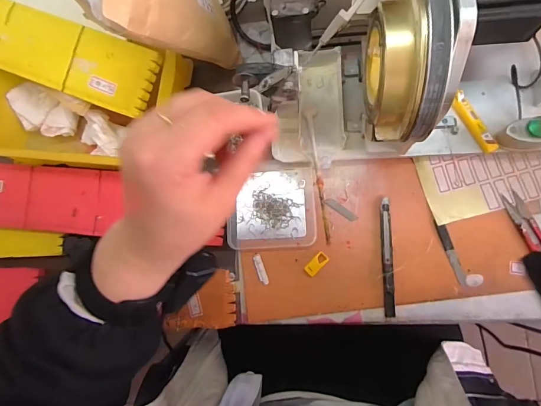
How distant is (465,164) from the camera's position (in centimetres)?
39.8

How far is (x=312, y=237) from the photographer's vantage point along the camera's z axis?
1.333 feet

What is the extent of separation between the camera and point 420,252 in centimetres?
38.9

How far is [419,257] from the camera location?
0.39 metres

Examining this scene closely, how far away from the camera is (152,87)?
0.40 m

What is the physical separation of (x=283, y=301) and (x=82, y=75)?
356 mm

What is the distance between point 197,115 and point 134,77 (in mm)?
265

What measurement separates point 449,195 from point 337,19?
24.4cm

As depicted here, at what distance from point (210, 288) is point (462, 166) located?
33.0 cm

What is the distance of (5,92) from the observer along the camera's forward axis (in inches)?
17.53

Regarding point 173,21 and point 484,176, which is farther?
point 484,176

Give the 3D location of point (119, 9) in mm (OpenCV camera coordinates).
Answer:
(-117, -150, 262)

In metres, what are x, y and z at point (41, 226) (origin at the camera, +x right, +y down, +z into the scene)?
(-0.291, 0.030, 0.430)

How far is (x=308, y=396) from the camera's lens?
41.6cm

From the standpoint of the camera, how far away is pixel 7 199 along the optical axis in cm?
43.9

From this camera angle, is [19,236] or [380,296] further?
[19,236]

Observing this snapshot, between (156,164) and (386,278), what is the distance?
298 mm

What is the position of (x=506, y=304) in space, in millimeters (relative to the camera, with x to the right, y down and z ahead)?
(254, 109, 364)

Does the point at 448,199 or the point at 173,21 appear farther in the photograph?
the point at 448,199

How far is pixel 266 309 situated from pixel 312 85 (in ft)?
0.90

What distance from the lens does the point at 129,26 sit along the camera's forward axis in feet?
0.89

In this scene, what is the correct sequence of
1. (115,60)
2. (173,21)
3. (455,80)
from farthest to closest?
(115,60), (173,21), (455,80)

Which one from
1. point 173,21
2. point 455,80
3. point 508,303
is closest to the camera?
point 455,80
